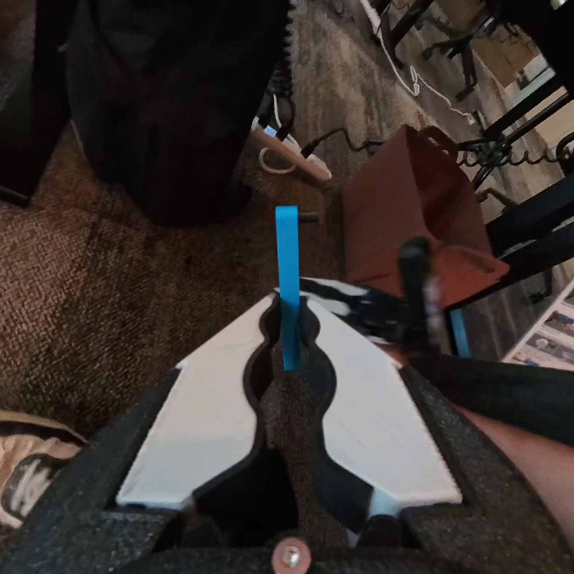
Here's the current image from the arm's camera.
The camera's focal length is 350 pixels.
The thin blue strip located at (287, 271) appears at a camera distance of 14 cm.
The distance separating the brown paper bag located at (412, 208) and the thin blue strip located at (287, 271) is roughly 76 cm.
From the lens, the black bag located at (172, 72) is about 53 cm away.
